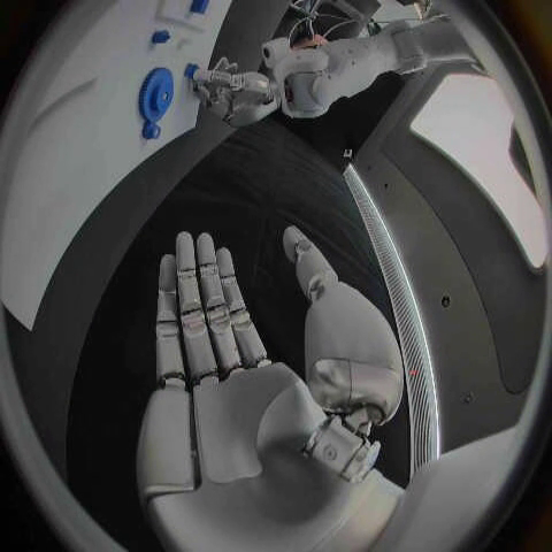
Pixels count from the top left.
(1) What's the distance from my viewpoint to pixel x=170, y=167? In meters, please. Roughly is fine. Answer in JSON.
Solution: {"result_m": 0.25}
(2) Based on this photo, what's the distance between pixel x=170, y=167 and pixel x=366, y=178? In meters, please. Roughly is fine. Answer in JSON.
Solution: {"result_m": 3.02}
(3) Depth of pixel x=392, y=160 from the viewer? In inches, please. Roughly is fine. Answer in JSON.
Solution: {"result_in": 65}
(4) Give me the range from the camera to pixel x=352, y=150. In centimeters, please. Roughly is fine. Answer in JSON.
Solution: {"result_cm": 258}
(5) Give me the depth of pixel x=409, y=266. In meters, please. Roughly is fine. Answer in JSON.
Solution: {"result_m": 1.24}
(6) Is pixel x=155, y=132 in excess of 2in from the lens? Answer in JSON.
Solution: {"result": true}
